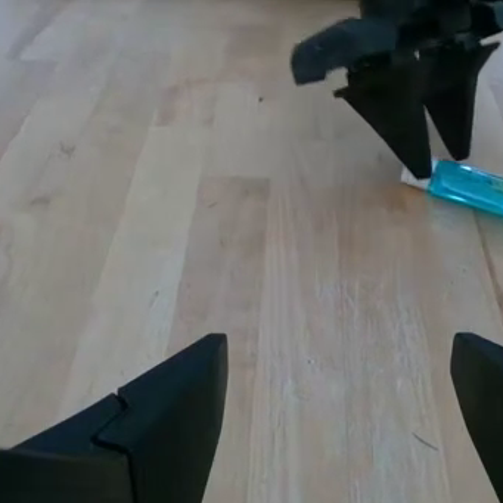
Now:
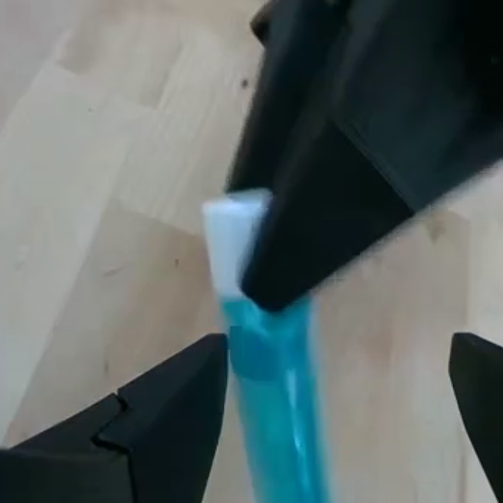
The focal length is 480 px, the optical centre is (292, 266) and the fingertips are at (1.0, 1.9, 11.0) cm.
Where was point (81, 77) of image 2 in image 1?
[169, 127]
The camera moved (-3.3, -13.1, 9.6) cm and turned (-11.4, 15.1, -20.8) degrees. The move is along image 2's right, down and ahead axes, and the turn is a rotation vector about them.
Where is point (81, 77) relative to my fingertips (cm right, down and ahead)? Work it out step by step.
Same point in image 1: (169, 127)
Lens distortion: small
With the camera's turn undone = (169, 127) rotated by (11.4, -15.1, 20.8) degrees = (95, -73)
Shift in y = -73 - 77 = -150 px
Pixels from centre = -73 - 266 = -339 px
Depth = (focal length · move down - pixels from centre · move ahead) / shift = (480 · (-13.1) - (-339) · 9.6) / (-150) = (-6288 - (-3254.4)) / (-150) = -3033.6 / (-150) = 20.2 cm
Right of the camera = (x - centre x) · depth / focal length = (81 - 292) · 20.2 / 480 = -8.9 cm
Down from the camera = (y - centre y) · depth / focal length = (77 - 266) · 20.2 / 480 = -8.0 cm
Offset = (right, down, depth) - fingertips = (-8.9, -8.0, 20.2) - (1.0, 1.9, 11.0) = (-9.9, -9.9, 9.2) cm
Would closing now pinch that exact spot? no
